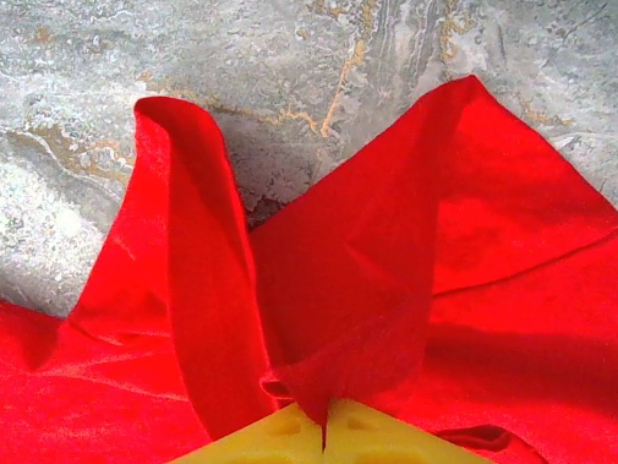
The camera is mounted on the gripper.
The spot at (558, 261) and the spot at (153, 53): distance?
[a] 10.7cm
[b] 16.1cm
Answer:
b
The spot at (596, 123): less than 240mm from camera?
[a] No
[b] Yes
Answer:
b
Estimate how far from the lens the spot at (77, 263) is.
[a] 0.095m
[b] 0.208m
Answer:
b
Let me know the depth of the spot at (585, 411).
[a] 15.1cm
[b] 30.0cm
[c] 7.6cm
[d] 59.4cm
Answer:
a
